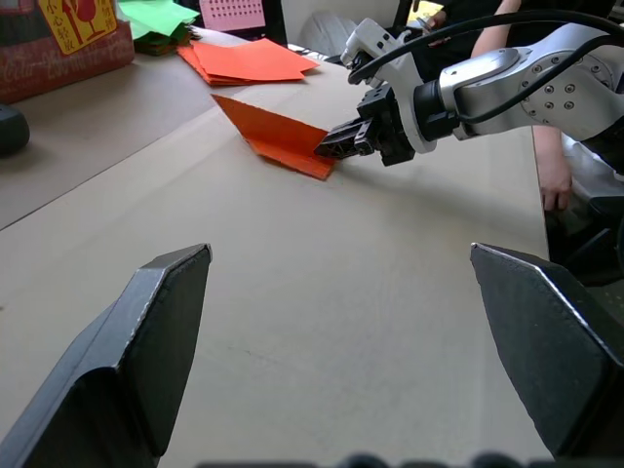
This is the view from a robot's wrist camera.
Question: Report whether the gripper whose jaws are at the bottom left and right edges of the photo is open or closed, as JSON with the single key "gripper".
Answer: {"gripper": "open"}

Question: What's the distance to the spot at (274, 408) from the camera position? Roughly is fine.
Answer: About 20 cm from the camera.

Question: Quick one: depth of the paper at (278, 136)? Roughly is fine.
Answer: Maybe 40 cm.

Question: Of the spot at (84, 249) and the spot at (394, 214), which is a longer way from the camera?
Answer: The spot at (394, 214) is further away.

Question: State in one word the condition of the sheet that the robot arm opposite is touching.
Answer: Folded

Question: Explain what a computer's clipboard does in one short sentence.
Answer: It temporarily stores copied or cut data so that it can be pasted elsewhere.

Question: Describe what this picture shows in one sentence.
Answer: A silver and black robot arm holds a creased orange sheet of paper on a pale tabletop, with more colored paper and a red box in the background and the dark jaws of another gripper in the foreground.

